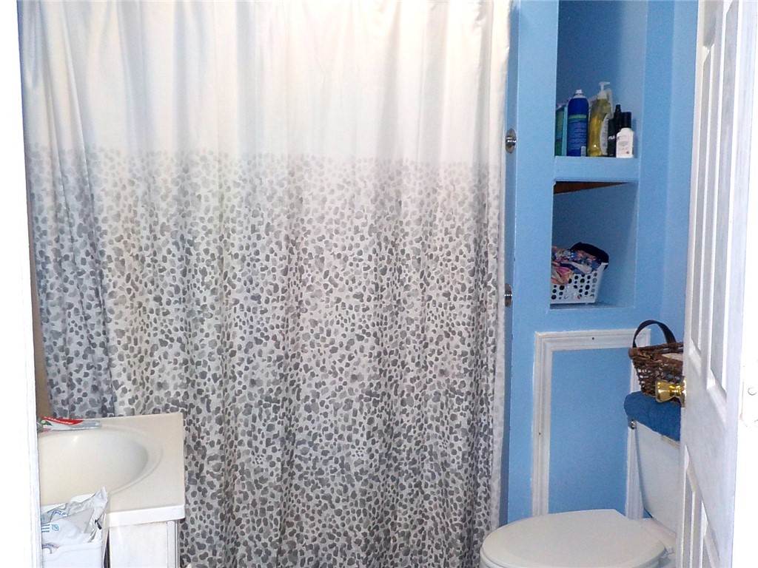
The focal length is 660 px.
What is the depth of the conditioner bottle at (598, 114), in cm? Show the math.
Opposite edges: (603, 81), (597, 157)
Actual size: about 24.3 cm
Size in pixels = sqrt((603 - 597)^2 + (157 - 81)^2) = 76 px
Distance = focal length * actual size / size in pixels = 660 * 24.3 / 76 = 211.0 cm
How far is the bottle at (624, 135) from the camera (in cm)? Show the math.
Opposite edges: (625, 111), (624, 158)
Actual size: about 14.9 cm
Size in pixels = sqrt((625 - 624)^2 + (158 - 111)^2) = 47 px
Distance = focal length * actual size / size in pixels = 660 * 14.9 / 47 = 209.2 cm
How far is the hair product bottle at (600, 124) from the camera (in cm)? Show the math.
Opposite edges: (603, 81), (596, 157)
Actual size: about 24.2 cm
Size in pixels = sqrt((603 - 596)^2 + (157 - 81)^2) = 76 px
Distance = focal length * actual size / size in pixels = 660 * 24.2 / 76 = 210.2 cm
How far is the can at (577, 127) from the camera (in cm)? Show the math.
Opposite edges: (577, 89), (577, 156)
Actual size: about 21.0 cm
Size in pixels = 156 - 89 = 67 px
Distance = focal length * actual size / size in pixels = 660 * 21.0 / 67 = 206.9 cm
